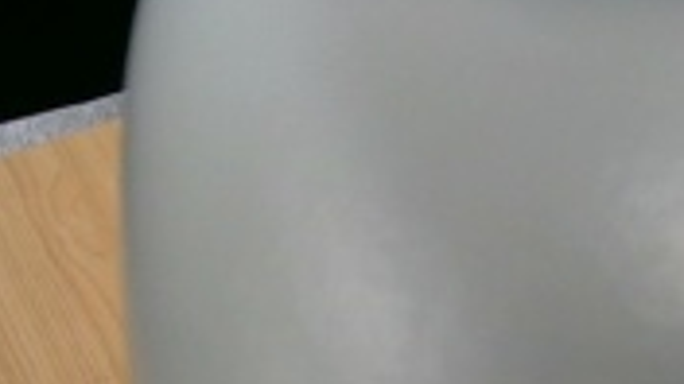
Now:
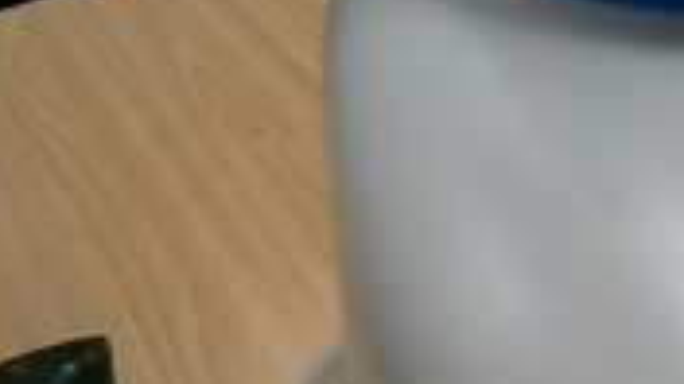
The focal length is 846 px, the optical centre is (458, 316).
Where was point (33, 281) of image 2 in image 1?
out of view
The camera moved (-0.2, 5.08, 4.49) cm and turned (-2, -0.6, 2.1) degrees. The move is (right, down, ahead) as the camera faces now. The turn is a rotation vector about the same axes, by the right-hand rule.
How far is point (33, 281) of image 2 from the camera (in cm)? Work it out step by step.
Match in image 1: out of view, so can't triangulate
Estimated depth ≈ 31.2 cm
